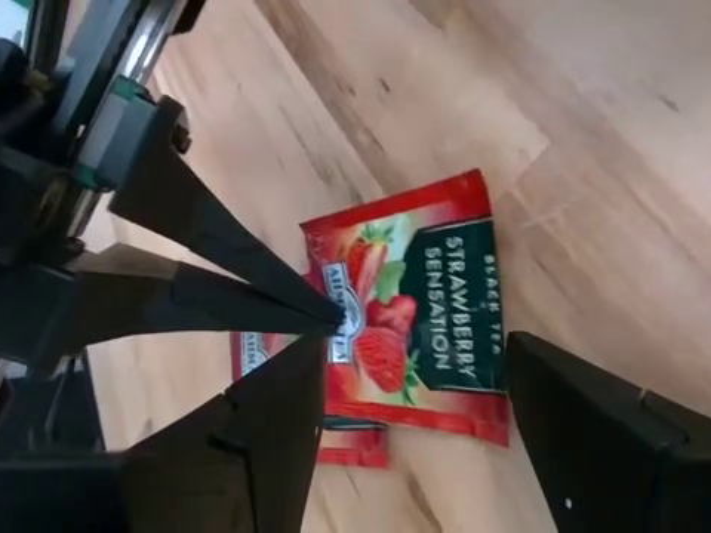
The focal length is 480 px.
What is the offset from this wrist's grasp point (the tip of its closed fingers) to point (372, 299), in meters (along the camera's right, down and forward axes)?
(-0.011, -0.010, 0.019)

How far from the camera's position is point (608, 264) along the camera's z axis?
0.083 meters

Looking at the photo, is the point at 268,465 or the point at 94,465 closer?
the point at 94,465

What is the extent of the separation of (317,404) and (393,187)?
0.057m

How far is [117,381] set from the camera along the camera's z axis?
277 millimetres

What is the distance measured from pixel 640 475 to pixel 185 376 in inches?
7.46

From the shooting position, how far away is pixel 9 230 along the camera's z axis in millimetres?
111

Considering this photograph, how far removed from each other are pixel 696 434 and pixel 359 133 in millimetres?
100

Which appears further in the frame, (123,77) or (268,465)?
(123,77)

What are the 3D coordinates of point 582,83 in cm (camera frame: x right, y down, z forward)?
(4.2, -3.3, 8.6)

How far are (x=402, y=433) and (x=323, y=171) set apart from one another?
0.075 metres

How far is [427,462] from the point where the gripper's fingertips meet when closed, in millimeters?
30

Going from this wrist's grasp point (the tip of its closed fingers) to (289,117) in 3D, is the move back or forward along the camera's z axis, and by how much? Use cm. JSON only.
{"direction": "forward", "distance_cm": 4.3}

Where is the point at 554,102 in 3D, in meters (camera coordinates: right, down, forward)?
(0.038, -0.031, 0.090)

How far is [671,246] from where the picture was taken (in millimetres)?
76

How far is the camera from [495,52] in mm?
99

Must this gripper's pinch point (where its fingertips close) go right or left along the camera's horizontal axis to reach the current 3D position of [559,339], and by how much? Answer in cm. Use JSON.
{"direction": "right", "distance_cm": 2.4}

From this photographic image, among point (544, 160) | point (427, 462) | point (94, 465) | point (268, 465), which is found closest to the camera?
point (94, 465)

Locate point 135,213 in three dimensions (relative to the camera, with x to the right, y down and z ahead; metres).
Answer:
(-0.056, -0.013, 0.125)

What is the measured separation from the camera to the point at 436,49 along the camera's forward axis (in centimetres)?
11.0

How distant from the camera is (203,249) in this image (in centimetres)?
13.9

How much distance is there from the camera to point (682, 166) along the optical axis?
0.245 feet

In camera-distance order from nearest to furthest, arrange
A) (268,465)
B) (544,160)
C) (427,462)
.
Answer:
(268,465)
(544,160)
(427,462)

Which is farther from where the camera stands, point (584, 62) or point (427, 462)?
point (427, 462)

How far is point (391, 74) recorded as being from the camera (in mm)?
120

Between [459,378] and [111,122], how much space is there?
103 mm

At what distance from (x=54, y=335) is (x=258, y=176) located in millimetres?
77
